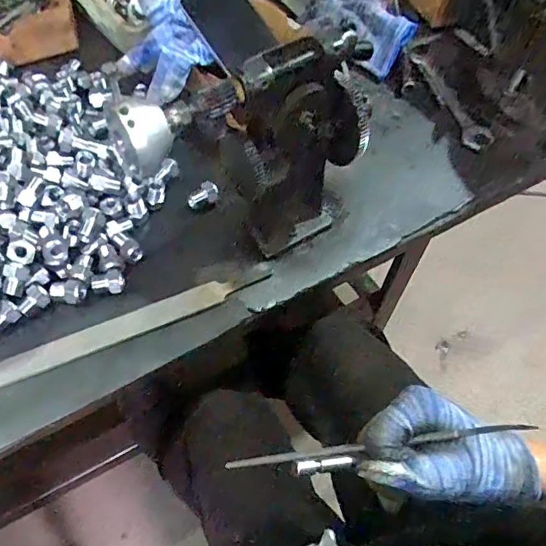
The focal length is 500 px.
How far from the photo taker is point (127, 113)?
0.33m

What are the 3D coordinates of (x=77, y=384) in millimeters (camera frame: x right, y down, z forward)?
(-175, 101, 415)

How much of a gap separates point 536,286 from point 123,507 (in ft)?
3.78

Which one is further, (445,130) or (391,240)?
(445,130)

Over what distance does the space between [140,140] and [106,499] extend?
760 millimetres

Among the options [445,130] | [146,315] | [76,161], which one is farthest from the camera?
[445,130]

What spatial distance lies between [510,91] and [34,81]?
1.776ft

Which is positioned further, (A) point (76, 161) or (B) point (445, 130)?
(B) point (445, 130)

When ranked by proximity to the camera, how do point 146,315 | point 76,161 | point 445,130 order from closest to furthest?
point 146,315 → point 76,161 → point 445,130

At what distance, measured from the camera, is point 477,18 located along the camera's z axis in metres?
0.66

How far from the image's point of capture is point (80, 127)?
1.868 ft

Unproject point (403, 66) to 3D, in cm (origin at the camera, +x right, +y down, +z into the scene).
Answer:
(15.4, -24.5, 68.1)

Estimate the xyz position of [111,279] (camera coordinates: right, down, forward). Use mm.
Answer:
(-151, 9, 450)

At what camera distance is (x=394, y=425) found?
312 millimetres

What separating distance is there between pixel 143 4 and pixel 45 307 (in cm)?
36.2

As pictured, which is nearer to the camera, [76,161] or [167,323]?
[167,323]

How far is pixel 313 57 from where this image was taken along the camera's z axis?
1.311 feet

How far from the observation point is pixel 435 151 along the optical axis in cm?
61.5

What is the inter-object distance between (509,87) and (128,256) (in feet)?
1.55

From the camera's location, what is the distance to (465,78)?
65.8 cm

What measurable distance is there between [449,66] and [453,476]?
540 millimetres

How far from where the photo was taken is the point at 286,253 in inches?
19.68

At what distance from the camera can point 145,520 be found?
0.85 m
